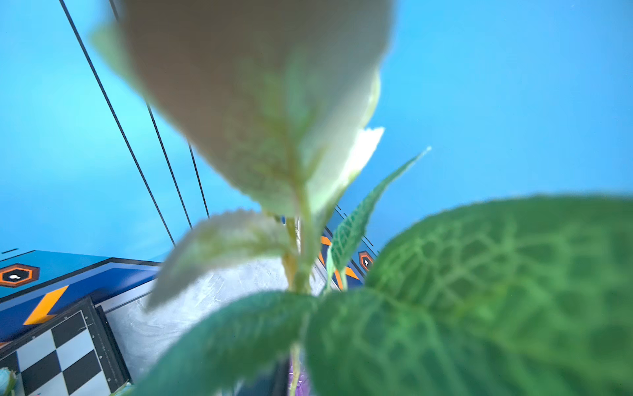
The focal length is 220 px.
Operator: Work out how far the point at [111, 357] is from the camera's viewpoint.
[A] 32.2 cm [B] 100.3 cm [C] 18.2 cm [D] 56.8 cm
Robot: A
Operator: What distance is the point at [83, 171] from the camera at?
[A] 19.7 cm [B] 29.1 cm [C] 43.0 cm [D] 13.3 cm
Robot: B
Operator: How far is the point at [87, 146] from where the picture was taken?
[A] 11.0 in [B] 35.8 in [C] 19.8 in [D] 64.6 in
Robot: A
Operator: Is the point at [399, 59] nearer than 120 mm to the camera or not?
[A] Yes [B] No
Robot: B
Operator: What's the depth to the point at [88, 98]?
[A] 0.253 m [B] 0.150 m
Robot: A
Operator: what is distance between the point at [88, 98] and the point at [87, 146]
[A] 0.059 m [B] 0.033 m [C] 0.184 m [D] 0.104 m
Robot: A
